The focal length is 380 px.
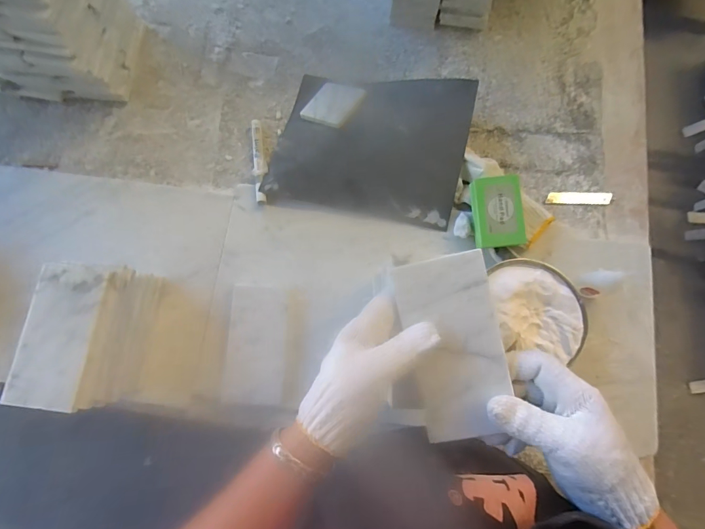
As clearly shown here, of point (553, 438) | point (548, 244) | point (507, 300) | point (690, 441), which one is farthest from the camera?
point (690, 441)

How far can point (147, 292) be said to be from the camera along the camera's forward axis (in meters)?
0.490

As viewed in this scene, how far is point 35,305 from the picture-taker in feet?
1.358

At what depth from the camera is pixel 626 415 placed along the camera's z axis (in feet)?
1.647

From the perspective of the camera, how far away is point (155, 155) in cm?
59.1

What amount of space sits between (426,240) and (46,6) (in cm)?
54.9

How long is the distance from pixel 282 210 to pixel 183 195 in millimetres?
154

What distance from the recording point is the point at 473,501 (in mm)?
244

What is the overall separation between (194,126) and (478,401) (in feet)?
1.850

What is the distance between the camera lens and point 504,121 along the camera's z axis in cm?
59.6

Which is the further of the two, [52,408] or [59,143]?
[59,143]

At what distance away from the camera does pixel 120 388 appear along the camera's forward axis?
455mm

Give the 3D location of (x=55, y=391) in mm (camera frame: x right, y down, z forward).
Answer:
(-307, 131, 394)

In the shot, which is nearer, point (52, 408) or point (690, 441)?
point (52, 408)

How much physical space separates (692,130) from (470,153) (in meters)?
1.357

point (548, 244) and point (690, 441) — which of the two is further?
point (690, 441)

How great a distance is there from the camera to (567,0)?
2.090 ft

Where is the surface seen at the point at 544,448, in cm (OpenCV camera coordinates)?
(14.7, 14.0, 28.8)

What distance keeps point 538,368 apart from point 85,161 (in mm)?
668

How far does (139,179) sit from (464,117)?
0.487 m

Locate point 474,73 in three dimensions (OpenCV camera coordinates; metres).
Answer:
(0.196, -0.309, 0.612)

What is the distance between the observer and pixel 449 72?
61.3 centimetres

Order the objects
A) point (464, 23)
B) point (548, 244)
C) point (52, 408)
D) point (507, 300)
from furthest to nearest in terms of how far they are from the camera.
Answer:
point (464, 23), point (548, 244), point (507, 300), point (52, 408)
